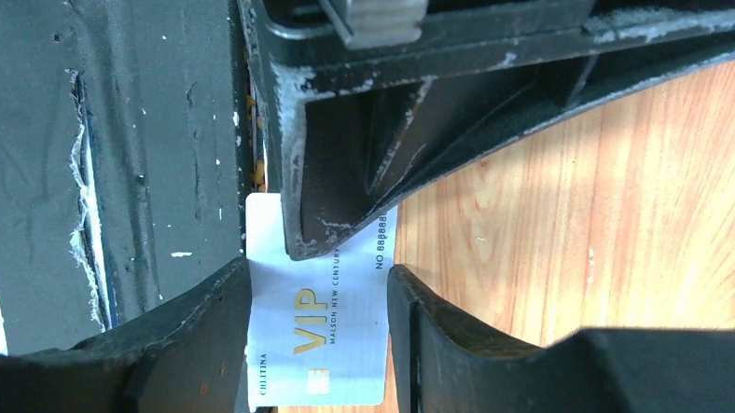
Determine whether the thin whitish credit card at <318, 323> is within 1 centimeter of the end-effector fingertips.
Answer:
nope
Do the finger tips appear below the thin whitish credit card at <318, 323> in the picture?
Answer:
nope
